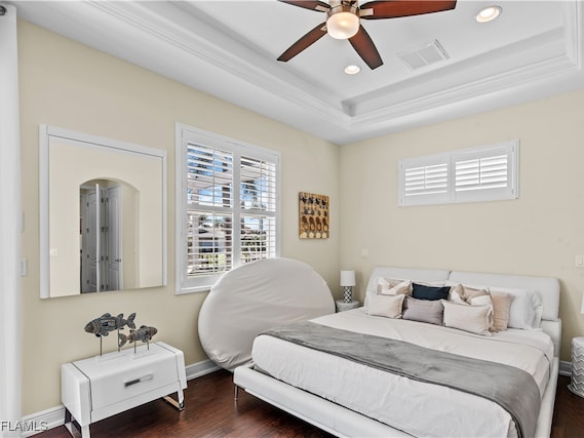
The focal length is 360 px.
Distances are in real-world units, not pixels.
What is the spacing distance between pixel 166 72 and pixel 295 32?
114cm

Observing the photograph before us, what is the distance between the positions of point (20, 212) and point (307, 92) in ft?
8.88

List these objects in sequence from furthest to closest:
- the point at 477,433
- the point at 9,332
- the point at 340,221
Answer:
1. the point at 340,221
2. the point at 9,332
3. the point at 477,433

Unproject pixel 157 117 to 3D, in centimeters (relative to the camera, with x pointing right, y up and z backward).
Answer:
(-116, 88, -312)

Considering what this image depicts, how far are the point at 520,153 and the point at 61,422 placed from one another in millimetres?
4555

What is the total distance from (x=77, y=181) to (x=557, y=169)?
4.18 meters

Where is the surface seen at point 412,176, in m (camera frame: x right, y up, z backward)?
(1.49, 0.52, -4.34)

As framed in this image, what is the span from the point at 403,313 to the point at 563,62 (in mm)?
2579

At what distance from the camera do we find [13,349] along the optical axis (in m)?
2.20

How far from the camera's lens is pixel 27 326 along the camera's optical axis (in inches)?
93.9

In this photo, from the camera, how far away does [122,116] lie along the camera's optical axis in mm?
2898

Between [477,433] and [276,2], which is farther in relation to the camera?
[276,2]

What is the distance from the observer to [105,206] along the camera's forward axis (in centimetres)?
276

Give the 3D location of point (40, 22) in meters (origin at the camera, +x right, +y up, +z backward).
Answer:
(-1.67, 1.31, -2.43)

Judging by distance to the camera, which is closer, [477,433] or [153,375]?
[477,433]

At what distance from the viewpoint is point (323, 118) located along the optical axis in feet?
13.2

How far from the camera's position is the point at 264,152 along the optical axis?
4.03 meters

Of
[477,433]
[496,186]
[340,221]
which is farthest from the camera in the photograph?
[340,221]

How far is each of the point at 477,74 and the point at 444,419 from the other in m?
3.02

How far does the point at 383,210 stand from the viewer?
460 centimetres

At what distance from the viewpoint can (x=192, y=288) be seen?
3337 millimetres

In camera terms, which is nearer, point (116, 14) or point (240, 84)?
point (116, 14)

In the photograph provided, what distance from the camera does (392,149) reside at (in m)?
4.54
